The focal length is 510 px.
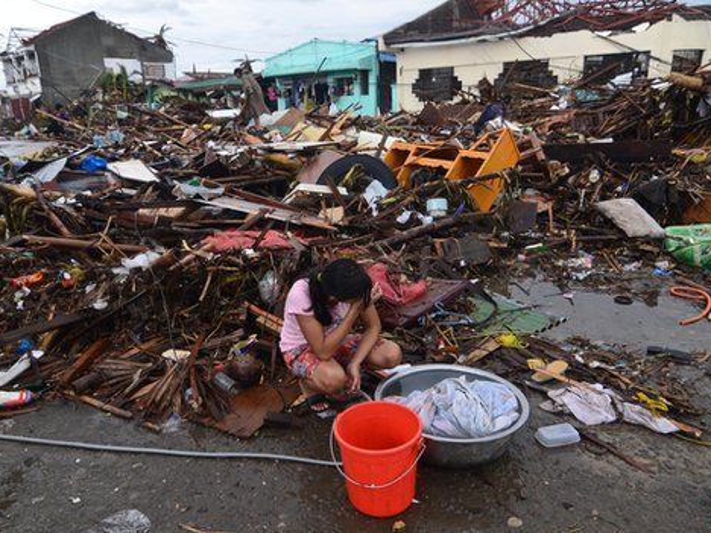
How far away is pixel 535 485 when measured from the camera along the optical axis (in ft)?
9.44

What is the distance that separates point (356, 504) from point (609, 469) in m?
1.49

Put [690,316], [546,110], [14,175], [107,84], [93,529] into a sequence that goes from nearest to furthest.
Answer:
1. [93,529]
2. [690,316]
3. [14,175]
4. [546,110]
5. [107,84]

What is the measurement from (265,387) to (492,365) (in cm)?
180

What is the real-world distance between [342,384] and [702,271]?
490 centimetres

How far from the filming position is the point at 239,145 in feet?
35.6

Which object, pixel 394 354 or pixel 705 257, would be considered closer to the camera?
pixel 394 354

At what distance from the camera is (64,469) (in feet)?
10.2

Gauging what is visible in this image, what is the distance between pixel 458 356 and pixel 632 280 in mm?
2942

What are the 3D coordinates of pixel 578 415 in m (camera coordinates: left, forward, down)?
(-1.48, 3.44, 0.99)

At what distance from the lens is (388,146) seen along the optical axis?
9.46 meters

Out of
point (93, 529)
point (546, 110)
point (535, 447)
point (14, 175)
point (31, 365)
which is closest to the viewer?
point (93, 529)

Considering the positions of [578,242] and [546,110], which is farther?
[546,110]

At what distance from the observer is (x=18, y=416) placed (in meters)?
3.65

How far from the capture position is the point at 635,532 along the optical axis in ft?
8.41

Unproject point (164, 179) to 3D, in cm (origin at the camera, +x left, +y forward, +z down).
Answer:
(294, 783, -133)

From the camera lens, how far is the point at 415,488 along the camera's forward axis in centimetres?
286

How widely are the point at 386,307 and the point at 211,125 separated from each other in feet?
38.7

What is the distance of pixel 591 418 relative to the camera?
3406 mm

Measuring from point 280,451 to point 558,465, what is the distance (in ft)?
5.48

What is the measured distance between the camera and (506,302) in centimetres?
523

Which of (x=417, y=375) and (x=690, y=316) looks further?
(x=690, y=316)

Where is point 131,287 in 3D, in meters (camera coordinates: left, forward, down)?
(1.96, 4.44, 0.19)
